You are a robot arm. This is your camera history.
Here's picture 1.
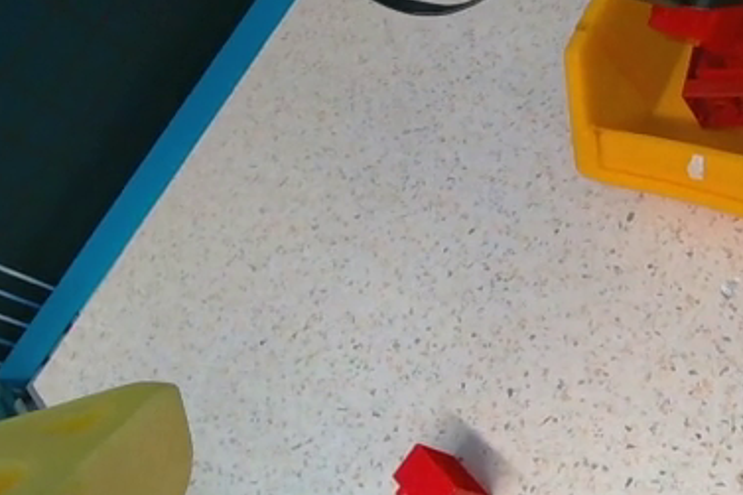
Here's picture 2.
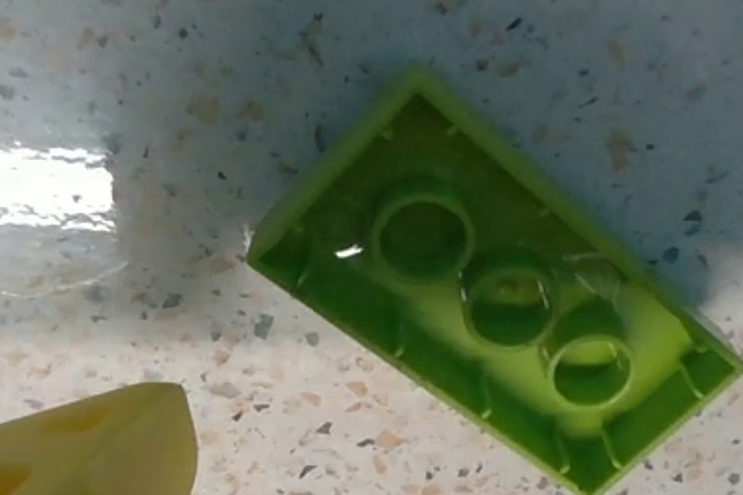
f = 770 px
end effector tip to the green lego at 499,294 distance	1.7 centimeters
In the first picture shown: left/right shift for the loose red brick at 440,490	left by 1.7 centimeters
